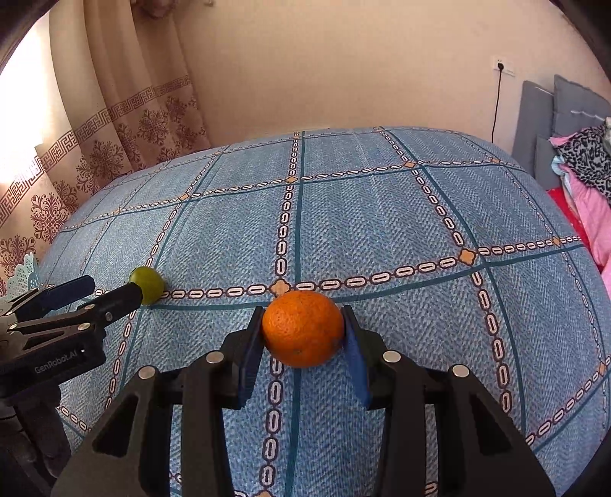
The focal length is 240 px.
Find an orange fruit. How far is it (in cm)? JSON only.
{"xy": [302, 327], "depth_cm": 9.4}
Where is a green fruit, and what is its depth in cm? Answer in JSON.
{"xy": [147, 278], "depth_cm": 14.5}
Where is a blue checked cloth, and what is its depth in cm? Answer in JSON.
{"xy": [448, 254], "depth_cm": 13.7}
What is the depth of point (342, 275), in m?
0.148
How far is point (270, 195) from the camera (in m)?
0.218
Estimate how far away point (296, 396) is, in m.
0.104
